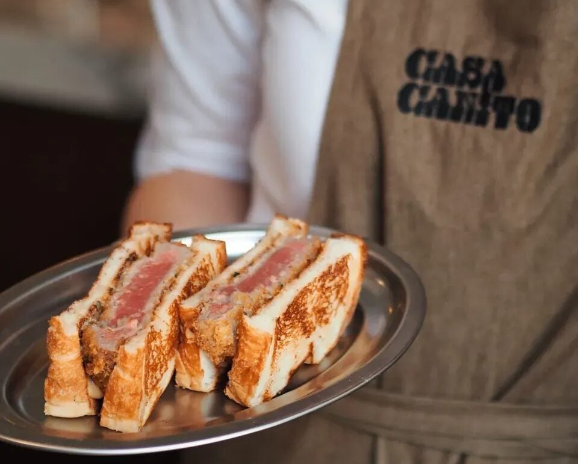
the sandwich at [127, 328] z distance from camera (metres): 0.476
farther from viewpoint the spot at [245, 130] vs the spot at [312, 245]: spot at [245, 130]
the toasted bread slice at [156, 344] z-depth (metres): 0.466
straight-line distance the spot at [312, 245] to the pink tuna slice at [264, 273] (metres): 0.029
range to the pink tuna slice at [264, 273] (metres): 0.511
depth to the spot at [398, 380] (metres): 0.574
